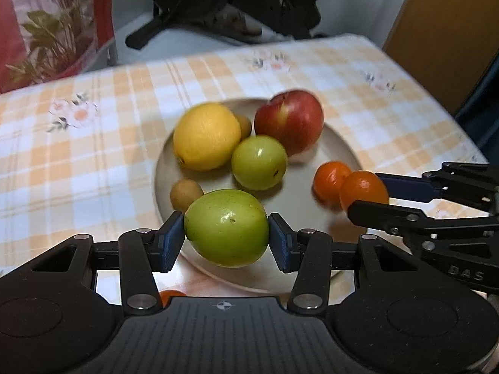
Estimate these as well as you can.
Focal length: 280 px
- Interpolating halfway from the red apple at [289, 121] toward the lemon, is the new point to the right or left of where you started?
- left
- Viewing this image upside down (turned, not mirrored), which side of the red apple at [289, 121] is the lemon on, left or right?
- right
